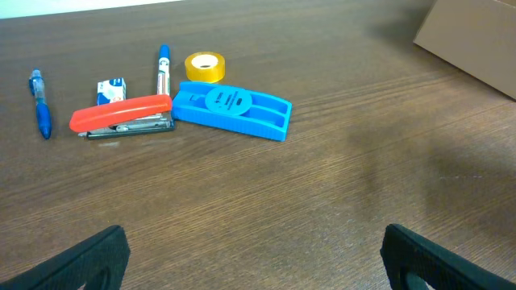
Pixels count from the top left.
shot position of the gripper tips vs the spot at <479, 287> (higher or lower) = higher
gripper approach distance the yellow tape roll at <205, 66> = 30 cm
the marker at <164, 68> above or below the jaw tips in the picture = above
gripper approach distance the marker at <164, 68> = 29 cm
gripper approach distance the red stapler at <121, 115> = 18 cm
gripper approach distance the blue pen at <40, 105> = 22 cm
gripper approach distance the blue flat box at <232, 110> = 21 cm
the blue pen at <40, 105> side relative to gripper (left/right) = left
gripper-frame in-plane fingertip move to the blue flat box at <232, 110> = 3 cm to the left, 2 cm down
